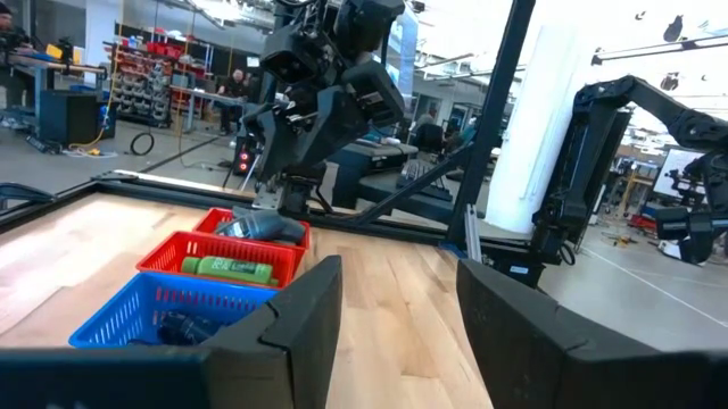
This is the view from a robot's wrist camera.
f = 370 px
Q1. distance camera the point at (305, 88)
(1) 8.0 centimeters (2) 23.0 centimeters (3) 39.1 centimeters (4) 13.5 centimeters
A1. (3) 39.1 centimeters

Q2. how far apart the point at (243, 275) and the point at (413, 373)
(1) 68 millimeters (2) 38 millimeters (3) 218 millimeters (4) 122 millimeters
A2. (3) 218 millimeters

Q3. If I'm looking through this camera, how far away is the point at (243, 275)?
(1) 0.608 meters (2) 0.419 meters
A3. (2) 0.419 meters

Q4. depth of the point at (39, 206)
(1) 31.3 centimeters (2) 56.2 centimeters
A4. (2) 56.2 centimeters

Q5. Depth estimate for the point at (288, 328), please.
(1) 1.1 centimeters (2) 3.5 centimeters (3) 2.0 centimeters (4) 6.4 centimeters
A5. (4) 6.4 centimeters

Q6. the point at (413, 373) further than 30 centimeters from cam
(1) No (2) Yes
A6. (2) Yes

